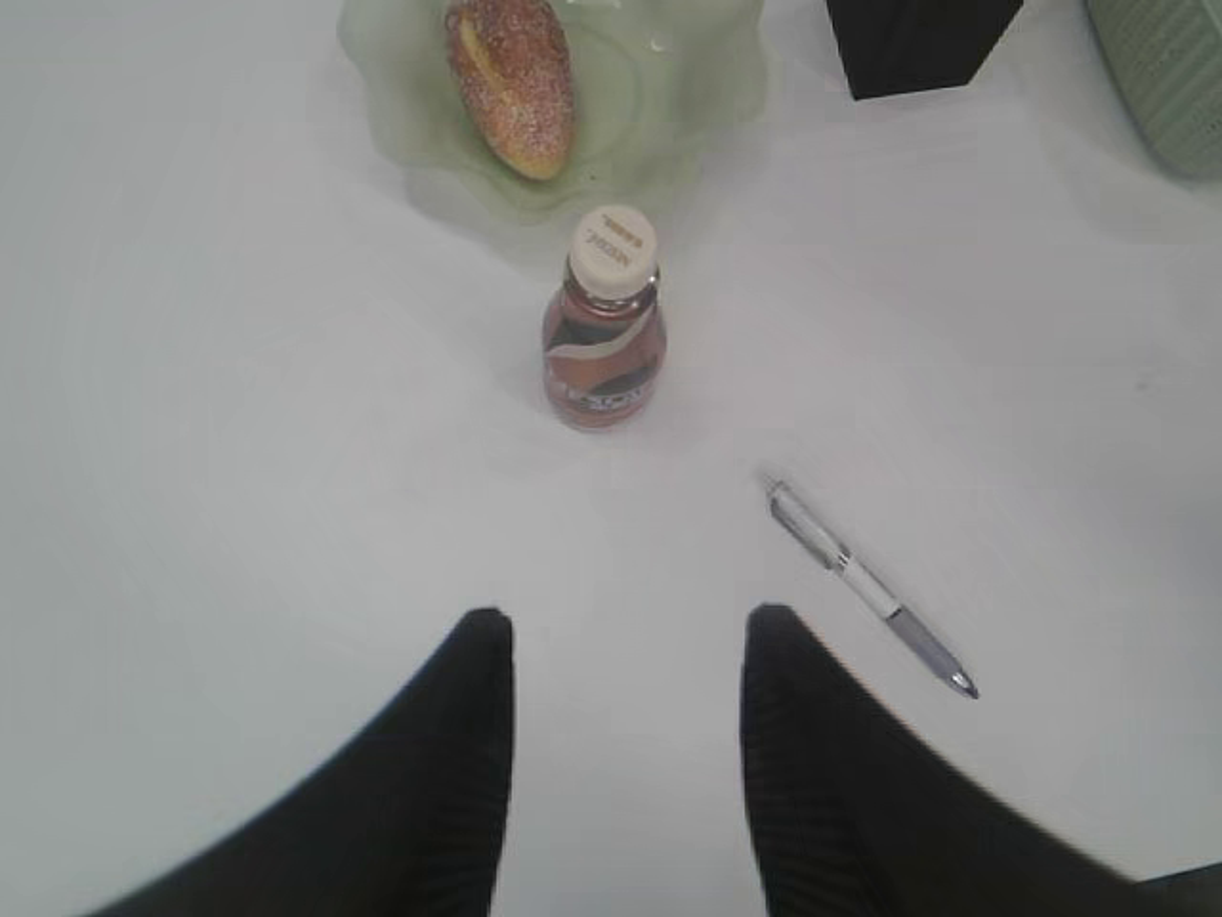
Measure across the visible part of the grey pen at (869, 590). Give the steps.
True span ~ 14.2 cm
Endpoints: (765, 486), (976, 697)
Span in pixels = sqrt((976 - 765)**2 + (697 - 486)**2) = 298 px
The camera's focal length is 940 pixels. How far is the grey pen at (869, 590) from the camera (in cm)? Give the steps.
Distance = focal length * true span / span in pixels = 940 * 14.2 / 298 = 44.8 cm
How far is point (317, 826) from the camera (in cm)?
7.2
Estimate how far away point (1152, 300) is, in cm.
52.2
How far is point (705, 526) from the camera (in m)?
0.48
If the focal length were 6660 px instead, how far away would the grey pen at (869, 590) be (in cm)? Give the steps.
Distance = focal length * true span / span in pixels = 6660 * 14.2 / 298 = 317.4 cm
